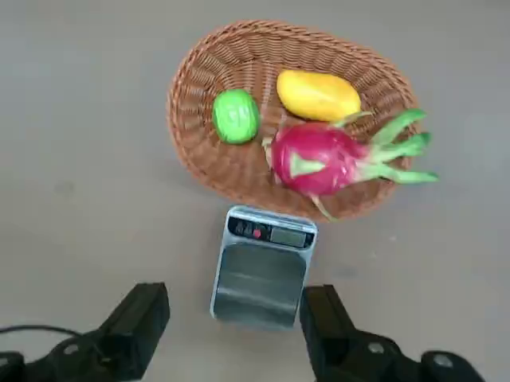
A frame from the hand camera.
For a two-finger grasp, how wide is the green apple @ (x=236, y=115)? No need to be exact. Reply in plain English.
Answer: The span of the green apple @ (x=236, y=115) from edge to edge is 65 millimetres.
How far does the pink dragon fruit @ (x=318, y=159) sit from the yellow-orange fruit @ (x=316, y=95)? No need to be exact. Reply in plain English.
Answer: The distance from the yellow-orange fruit @ (x=316, y=95) to the pink dragon fruit @ (x=318, y=159) is 98 millimetres.
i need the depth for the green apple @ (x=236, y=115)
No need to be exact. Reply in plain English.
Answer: The estimated depth of the green apple @ (x=236, y=115) from the camera is 407 millimetres.
